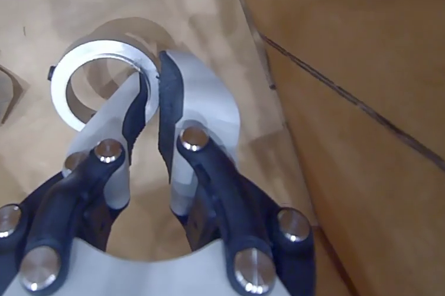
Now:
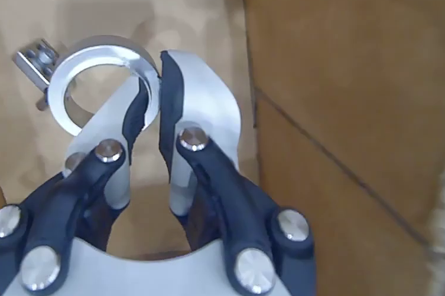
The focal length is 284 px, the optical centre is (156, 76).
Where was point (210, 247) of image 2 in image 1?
on the gripper
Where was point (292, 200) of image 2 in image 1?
[344, 190]
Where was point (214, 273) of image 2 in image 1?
on the gripper
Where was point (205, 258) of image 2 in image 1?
on the gripper
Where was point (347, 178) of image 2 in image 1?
out of view
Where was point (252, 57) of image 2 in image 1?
out of view
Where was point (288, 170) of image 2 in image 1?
[328, 147]
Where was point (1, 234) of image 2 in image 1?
on the gripper
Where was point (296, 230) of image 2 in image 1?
on the gripper
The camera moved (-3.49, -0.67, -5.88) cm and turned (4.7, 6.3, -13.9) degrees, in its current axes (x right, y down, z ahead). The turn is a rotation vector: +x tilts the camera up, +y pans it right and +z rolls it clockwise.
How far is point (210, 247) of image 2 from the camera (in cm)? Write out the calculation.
In image 1: it moves with the camera, so can't triangulate
Depth by eye ~ 6.2 cm
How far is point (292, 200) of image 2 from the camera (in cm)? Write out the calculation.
In image 1: (344, 190)
Lens distortion: too large to triangulate
Depth by eye ~ 17.0 cm
